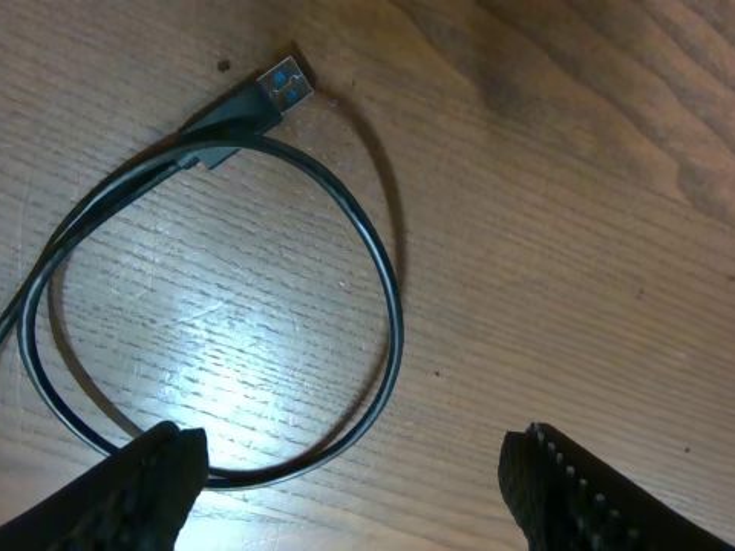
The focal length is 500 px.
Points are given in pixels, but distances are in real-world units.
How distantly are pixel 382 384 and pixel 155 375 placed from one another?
8.1cm

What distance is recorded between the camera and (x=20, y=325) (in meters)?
0.15

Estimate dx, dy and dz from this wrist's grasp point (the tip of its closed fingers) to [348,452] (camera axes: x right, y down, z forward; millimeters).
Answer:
(-5, 38, 106)

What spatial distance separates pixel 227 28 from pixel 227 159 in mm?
37

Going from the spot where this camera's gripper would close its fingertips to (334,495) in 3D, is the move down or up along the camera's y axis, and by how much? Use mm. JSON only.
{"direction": "down", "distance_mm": 58}

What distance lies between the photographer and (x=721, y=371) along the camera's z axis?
0.704 feet

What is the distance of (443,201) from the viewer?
0.17 m

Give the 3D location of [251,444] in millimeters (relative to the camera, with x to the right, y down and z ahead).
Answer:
(-45, 66, 192)

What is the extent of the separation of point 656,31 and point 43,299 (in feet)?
0.71

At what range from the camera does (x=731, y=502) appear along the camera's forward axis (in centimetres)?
24.6

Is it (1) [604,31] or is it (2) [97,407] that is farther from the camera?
(2) [97,407]

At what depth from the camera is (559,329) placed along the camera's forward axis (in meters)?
0.20

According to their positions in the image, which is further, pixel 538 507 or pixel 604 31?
pixel 604 31

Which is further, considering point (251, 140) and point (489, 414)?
point (489, 414)

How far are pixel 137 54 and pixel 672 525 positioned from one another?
0.16 m

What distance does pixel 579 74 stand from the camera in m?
0.16

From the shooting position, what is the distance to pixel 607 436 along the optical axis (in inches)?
8.60

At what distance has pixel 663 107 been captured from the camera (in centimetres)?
16.8

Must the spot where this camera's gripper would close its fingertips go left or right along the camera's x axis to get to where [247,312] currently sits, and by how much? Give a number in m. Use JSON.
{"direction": "left", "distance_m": 0.039}

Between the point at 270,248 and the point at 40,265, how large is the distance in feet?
0.23

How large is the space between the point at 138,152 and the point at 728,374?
0.813 feet

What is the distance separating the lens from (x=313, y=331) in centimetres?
17.9

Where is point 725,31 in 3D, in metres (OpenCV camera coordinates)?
(0.116, -0.079, 0.162)

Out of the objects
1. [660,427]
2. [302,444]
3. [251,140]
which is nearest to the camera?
[251,140]

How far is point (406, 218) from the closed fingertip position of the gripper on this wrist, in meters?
0.09

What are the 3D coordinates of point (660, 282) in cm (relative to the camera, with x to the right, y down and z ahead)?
(11.3, 0.3, 19.4)

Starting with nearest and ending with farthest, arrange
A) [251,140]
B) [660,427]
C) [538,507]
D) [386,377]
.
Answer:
[538,507], [251,140], [386,377], [660,427]
